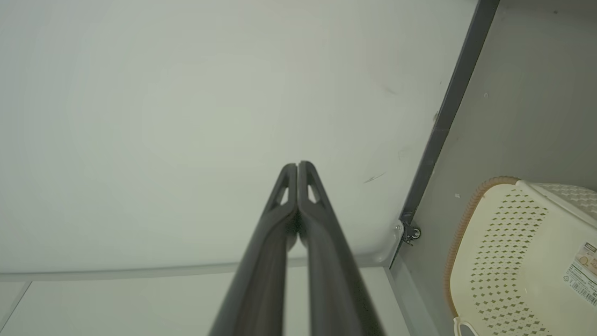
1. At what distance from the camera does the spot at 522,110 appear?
49.9 cm
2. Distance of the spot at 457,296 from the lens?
50.3 cm
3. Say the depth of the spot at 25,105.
48.8 cm
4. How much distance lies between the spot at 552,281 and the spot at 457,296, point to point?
14.8 cm
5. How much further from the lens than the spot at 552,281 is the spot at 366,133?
21.3 cm
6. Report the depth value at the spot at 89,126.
53.7 cm
